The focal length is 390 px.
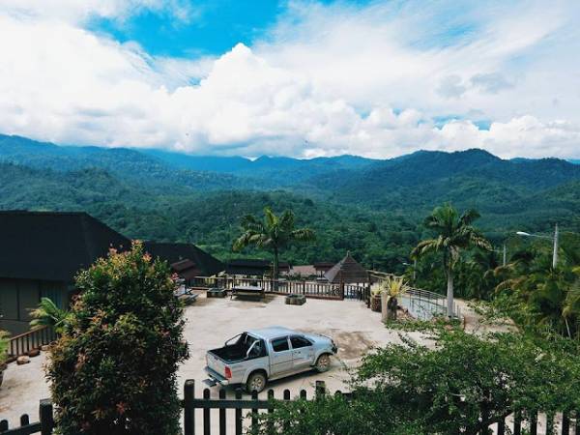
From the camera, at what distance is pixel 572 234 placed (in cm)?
2433

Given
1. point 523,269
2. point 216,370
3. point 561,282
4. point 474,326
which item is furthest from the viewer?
point 523,269

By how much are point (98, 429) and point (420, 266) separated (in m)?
48.2

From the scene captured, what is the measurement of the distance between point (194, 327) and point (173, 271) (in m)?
7.41

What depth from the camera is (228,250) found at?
7019 centimetres

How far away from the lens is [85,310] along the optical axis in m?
5.07

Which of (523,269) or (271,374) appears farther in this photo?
(523,269)

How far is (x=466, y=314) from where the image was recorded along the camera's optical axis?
19734mm

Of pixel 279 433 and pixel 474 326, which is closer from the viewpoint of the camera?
pixel 279 433

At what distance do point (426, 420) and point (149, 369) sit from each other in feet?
11.1

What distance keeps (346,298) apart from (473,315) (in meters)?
6.23

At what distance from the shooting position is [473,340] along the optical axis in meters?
4.42

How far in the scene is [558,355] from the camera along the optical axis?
4387 millimetres

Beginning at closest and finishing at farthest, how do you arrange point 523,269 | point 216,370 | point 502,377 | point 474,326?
point 502,377 → point 216,370 → point 474,326 → point 523,269

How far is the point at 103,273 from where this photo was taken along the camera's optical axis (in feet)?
16.9

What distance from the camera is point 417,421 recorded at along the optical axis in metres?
3.95

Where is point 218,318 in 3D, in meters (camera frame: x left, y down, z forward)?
(2.94, 4.18, 16.22)

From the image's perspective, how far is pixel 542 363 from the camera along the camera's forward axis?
14.0 feet

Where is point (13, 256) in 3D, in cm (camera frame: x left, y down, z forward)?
(1091, 154, 1542)

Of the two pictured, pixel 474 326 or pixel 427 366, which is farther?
pixel 474 326

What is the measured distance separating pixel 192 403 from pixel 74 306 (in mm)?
2045

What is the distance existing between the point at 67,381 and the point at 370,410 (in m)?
3.67

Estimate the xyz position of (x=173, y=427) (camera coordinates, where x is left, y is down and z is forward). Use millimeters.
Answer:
(1561, 2817, 5246)
